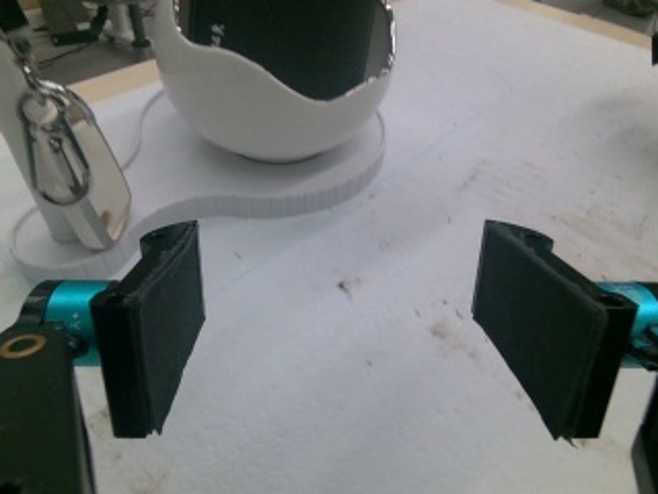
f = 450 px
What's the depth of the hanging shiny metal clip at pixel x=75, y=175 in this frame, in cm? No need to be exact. 19 centimeters.
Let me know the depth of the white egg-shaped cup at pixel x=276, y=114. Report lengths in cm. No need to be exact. 22 centimeters.
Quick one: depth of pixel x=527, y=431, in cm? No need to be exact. 19 centimeters.
